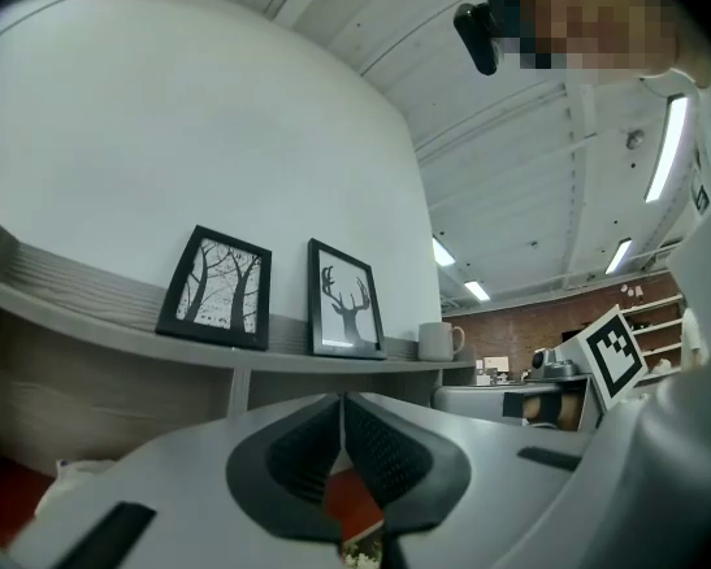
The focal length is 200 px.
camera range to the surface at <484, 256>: 3.194 meters
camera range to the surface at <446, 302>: 5.199 meters
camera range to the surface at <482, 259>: 3.286 meters
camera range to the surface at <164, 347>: 0.081 meters
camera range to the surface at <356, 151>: 0.569 meters
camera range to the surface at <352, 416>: 0.092 meters
